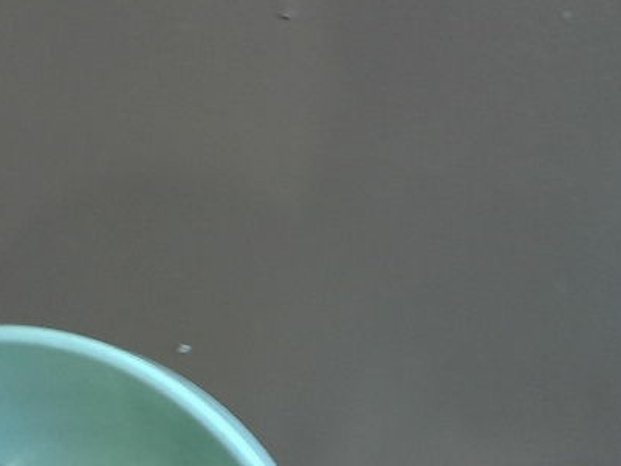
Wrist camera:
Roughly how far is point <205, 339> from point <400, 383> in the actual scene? ~6.6 cm
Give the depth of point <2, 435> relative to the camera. ~18.8 cm
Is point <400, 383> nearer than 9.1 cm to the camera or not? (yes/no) no
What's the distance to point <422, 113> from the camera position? ~22.1 cm
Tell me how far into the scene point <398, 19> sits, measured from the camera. ~22.3 cm
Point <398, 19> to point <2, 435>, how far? ~16.7 cm
